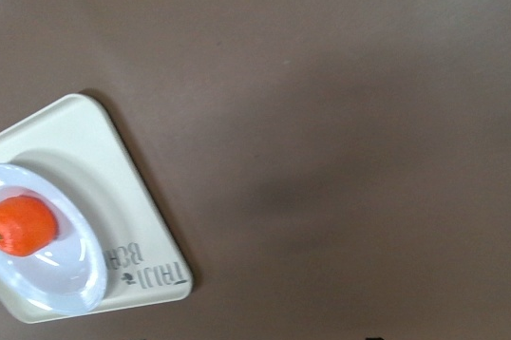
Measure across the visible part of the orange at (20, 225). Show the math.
True size ≈ 7.0 cm
Edges: (6, 200), (35, 251)
Size in pixels = √((35 − 6)² + (251 − 200)²) = 59 px
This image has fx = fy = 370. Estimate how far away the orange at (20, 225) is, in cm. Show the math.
Depth = focal length × true size ÷ size in pixels = 370 × 7.0 ÷ 59 = 43.9 cm
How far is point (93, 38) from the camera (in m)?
0.357
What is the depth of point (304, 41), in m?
0.300
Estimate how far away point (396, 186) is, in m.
0.328
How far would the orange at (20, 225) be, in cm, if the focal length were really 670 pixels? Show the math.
Depth = focal length × true size ÷ size in pixels = 670 × 7.0 ÷ 59 = 79.5 cm
